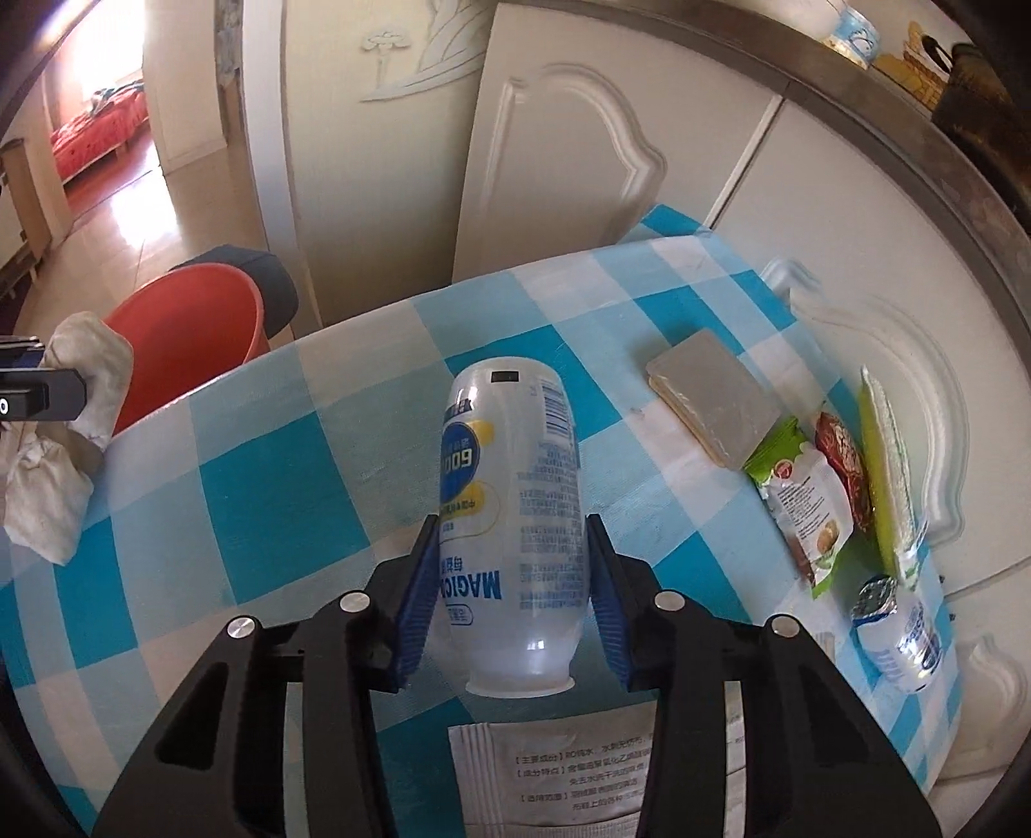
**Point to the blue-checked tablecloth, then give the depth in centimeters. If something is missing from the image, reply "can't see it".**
(278, 490), 11.9 cm

